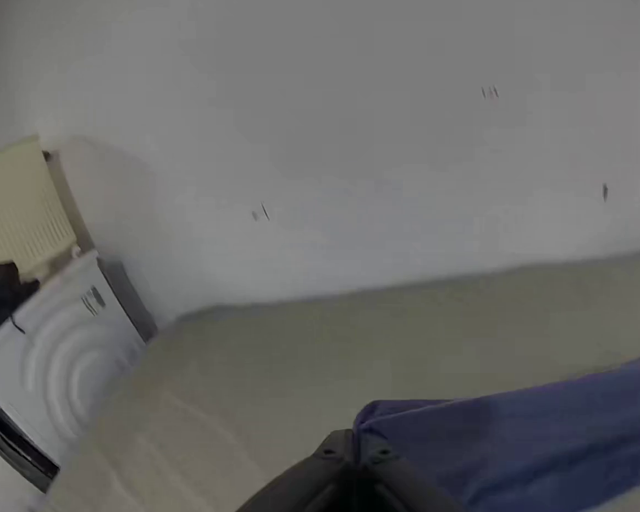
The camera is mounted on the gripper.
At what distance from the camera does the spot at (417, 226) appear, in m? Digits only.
0.784
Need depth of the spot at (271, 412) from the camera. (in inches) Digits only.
19.8
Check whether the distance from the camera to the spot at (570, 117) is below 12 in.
No
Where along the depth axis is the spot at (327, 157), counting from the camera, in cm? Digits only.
75.8
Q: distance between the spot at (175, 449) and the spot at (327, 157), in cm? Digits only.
72.3
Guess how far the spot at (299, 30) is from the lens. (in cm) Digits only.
63.8
